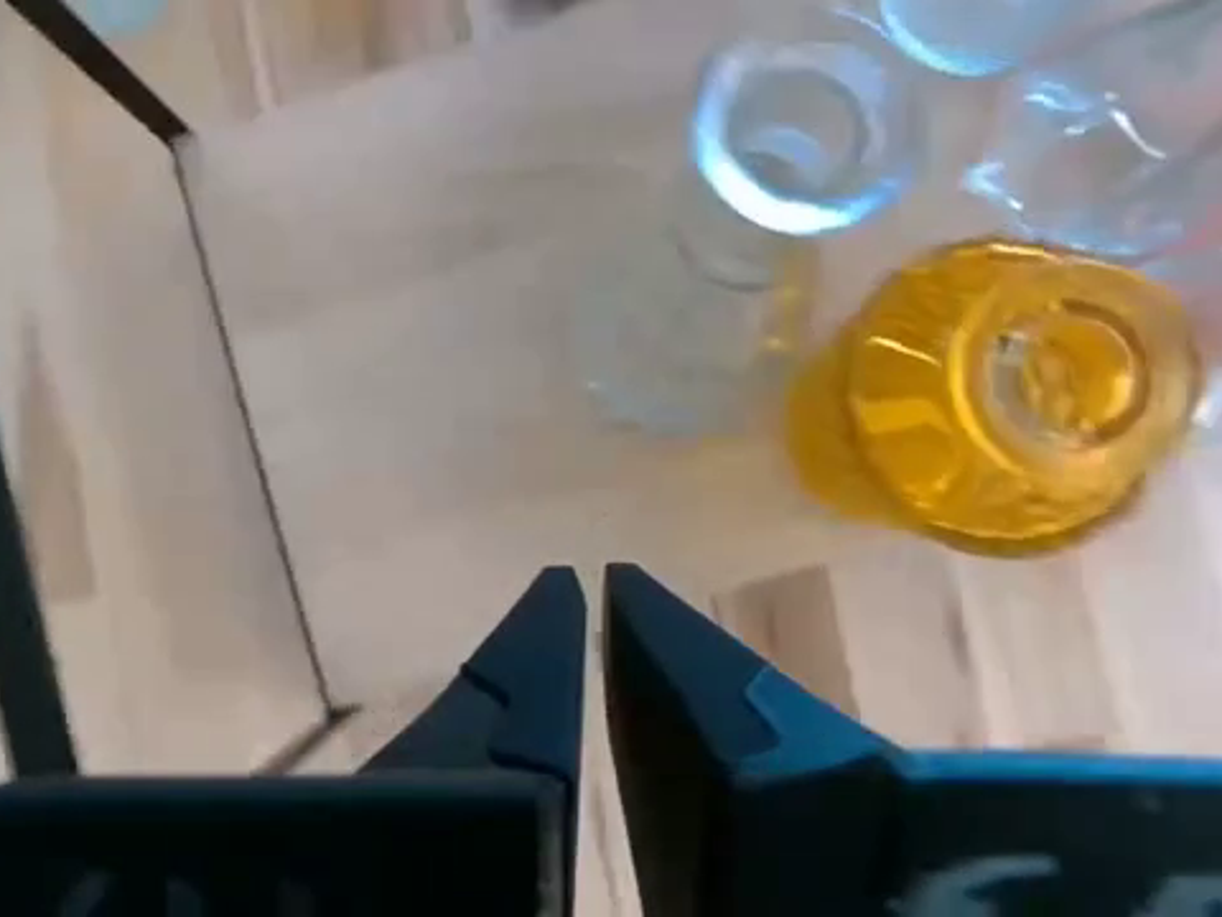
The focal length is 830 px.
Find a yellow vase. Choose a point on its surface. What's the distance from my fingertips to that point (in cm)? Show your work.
Where the fingertips would meet: at (591, 599), depth ≈ 10.9 cm
Yellow vase: at (994, 398), depth ≈ 16.1 cm
Ahead = object depth - fingertip depth = 16.1 - 10.9 = 5.2 cm
Right of the fingertips ≈ 8.4 cm
Down from the fingertips ≈ -3.0 cm
Straight-line distance = √(ahead² + right² + down²) = √(5.2² + 8.4² + (-3.0)²) = 10.3 cm
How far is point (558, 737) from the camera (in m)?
0.063
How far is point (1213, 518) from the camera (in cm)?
29.3
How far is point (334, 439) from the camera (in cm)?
26.8
